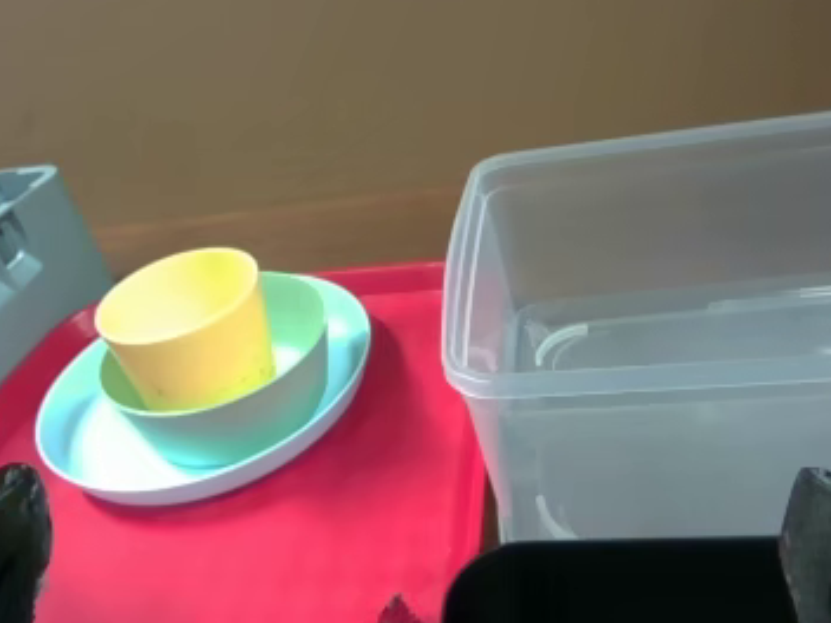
Operator: Suppose I mirror this picture across its horizontal axis. Would the pale blue plate seen at column 100, row 456 then appear on the left or right?
Robot: Left
Operator: Hooking the pale blue plate seen at column 100, row 456 and towing it leftward across the picture would take it which way, toward the centre or away from the centre?
Robot: Away from the centre
Operator: To push the yellow cup off the farther of the photo's left and right edges, which side of it do I poke, right or left?
Robot: Left
